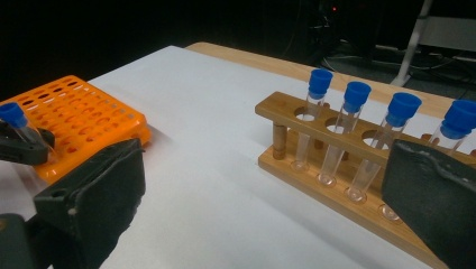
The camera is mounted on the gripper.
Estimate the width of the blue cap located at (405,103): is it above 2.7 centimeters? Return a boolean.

False

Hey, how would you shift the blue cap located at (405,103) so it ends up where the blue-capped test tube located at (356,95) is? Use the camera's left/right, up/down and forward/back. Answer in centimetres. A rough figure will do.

2 centimeters left, 1 centimeter up, 2 centimeters forward

